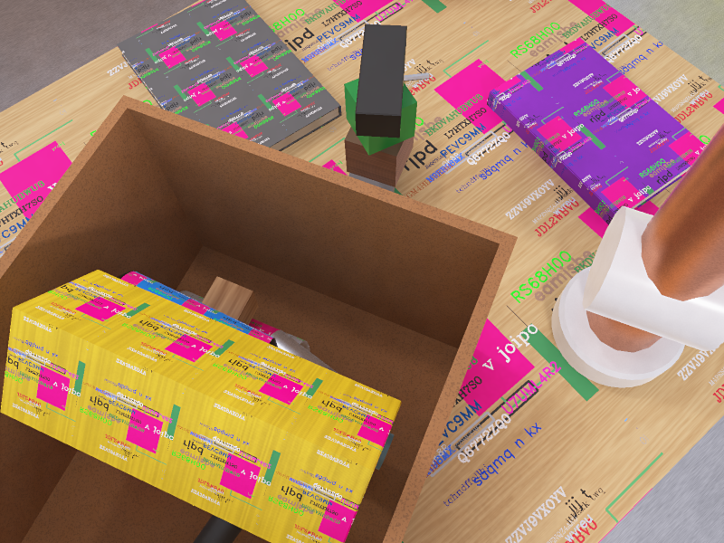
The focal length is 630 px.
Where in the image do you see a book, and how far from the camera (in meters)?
(595, 128), 0.680 meters

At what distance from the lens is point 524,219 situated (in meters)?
0.659

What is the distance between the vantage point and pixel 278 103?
70.9 cm

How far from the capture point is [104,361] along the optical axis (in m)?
0.336

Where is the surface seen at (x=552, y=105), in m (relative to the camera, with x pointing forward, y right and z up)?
(0.694, 0.211, 0.184)

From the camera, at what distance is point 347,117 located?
61.1cm

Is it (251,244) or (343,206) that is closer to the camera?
(343,206)

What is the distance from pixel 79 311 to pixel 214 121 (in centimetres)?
39.2

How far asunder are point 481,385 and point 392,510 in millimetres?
139

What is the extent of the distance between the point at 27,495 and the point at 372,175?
1.386 feet

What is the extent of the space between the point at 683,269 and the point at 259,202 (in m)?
0.313

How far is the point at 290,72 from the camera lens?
728mm

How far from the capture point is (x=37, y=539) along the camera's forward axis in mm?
534

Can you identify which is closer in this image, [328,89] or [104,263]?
[104,263]

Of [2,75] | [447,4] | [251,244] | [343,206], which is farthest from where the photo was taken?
[2,75]

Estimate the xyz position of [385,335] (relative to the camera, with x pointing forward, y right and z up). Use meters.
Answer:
(0.605, 0.022, -0.062)

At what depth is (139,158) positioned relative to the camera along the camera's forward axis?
491 mm

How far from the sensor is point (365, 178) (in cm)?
65.3
